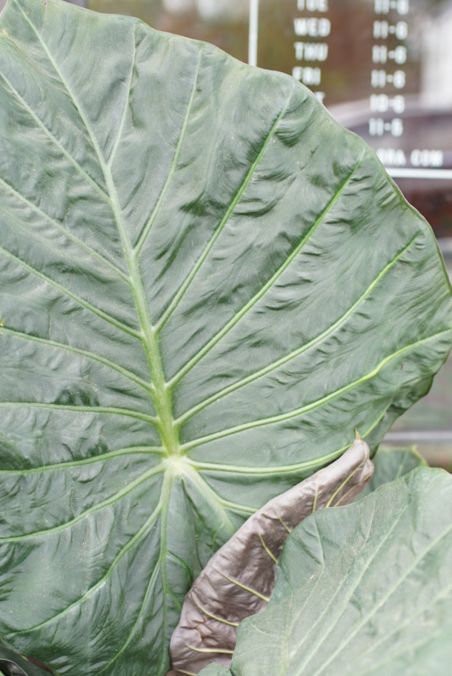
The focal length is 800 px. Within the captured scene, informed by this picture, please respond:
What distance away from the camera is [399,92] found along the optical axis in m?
1.38

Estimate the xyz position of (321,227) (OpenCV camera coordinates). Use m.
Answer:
(0.07, -0.08, 0.63)

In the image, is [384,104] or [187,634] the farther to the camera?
[384,104]

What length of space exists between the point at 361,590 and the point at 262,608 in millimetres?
145

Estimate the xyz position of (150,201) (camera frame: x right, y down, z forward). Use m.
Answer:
(-0.06, -0.10, 0.62)

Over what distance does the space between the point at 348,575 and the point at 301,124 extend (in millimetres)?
321

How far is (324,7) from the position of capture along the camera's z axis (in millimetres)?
1345

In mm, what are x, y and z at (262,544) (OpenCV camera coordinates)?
(29, 161, 614)

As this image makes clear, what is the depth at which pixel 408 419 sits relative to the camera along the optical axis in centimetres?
143

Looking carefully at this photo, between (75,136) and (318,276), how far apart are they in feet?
0.69

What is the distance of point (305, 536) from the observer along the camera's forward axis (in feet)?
1.90

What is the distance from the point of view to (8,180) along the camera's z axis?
1.87 feet

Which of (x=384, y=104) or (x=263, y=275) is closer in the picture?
(x=263, y=275)

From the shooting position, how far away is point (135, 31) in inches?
23.4

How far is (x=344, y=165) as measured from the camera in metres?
0.61

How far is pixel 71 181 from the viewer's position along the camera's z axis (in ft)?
1.95

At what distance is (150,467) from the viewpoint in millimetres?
659

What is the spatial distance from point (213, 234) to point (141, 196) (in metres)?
0.06

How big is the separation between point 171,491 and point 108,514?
0.07 meters

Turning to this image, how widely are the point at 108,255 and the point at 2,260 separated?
8 centimetres
